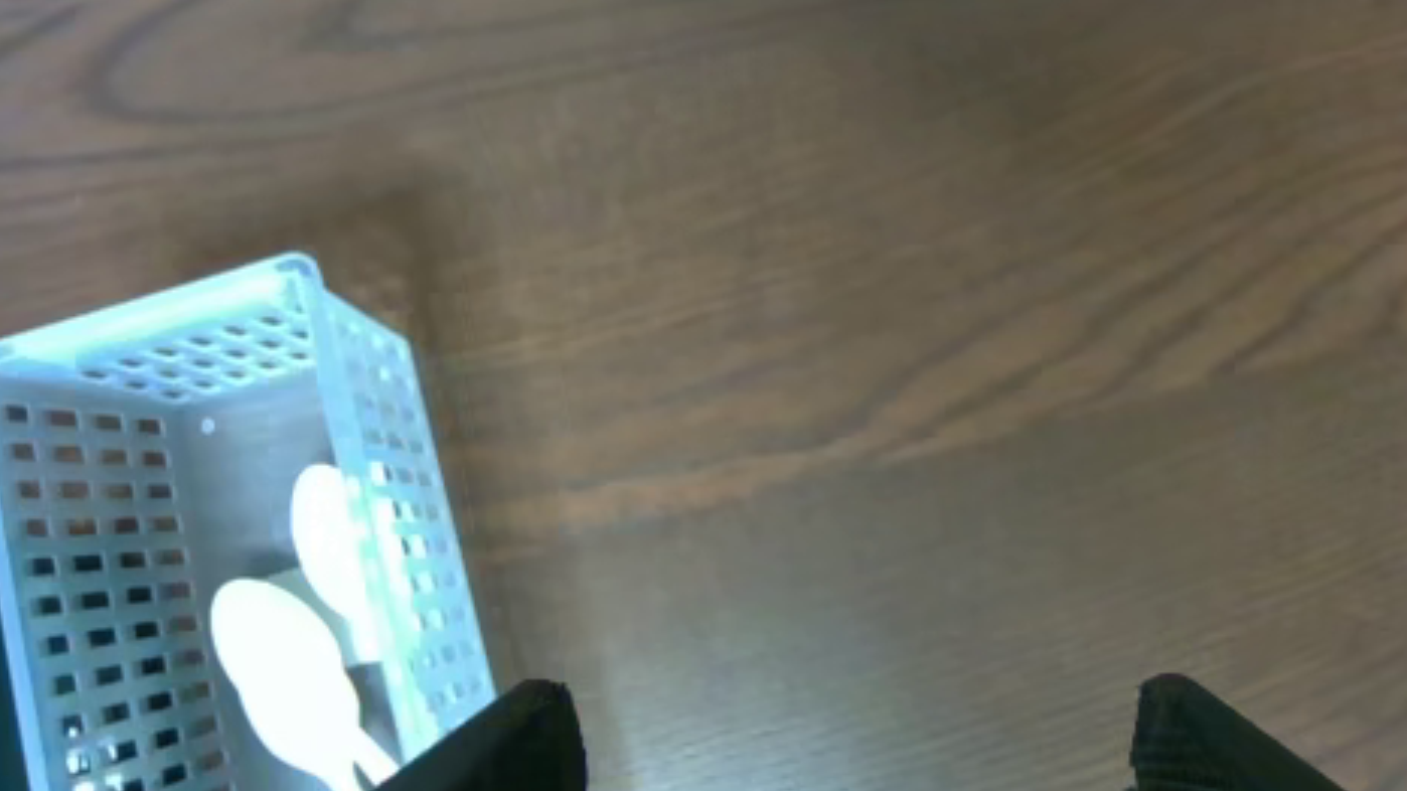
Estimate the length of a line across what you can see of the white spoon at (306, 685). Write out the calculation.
True size ≈ 3.8 cm
Edge pixels: (249, 713), (341, 668)
Size in the image = √((341 - 249)² + (713 - 668)²) = 102 px
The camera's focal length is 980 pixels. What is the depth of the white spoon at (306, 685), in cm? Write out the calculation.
Distance = focal length × true size / size in the image = 980 × 3.8 / 102 = 36.5 cm
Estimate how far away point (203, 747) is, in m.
0.374
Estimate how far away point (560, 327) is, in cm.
41.1
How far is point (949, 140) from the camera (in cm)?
41.7
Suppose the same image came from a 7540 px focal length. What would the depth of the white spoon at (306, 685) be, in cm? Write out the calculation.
Distance = focal length × true size / size in the image = 7540 × 3.8 / 102 = 280.9 cm
